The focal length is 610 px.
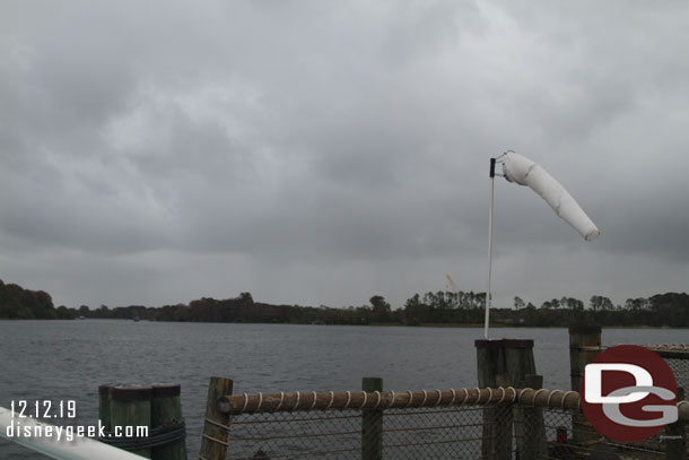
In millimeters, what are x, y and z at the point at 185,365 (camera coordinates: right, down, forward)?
(-13900, 11872, 53031)

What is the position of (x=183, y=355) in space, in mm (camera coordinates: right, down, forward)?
(-18193, 14172, 68438)

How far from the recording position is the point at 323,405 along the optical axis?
4727mm

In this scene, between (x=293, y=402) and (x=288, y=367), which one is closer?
(x=293, y=402)

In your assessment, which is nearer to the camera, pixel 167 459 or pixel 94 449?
pixel 94 449

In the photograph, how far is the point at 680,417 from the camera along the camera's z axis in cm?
442

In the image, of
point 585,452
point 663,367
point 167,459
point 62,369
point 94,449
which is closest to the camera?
point 94,449

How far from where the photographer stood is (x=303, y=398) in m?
4.59

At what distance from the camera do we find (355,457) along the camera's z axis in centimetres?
1429

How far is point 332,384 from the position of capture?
3706 centimetres

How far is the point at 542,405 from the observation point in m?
5.61

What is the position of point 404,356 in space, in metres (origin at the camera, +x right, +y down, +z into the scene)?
(7.52, 15.75, 75.38)

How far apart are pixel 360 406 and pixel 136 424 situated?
177cm

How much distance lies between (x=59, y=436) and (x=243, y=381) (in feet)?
126

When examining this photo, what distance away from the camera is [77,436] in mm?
1681

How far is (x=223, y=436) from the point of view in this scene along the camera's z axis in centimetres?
443

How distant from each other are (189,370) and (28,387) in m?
16.0

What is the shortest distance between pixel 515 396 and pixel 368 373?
4259 centimetres

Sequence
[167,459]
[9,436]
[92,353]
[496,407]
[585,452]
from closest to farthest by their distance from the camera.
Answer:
1. [9,436]
2. [167,459]
3. [496,407]
4. [585,452]
5. [92,353]

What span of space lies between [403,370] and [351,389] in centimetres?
1823

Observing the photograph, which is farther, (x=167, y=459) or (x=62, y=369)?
(x=62, y=369)

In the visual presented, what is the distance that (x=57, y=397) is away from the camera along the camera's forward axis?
95.5ft

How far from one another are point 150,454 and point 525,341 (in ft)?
17.5
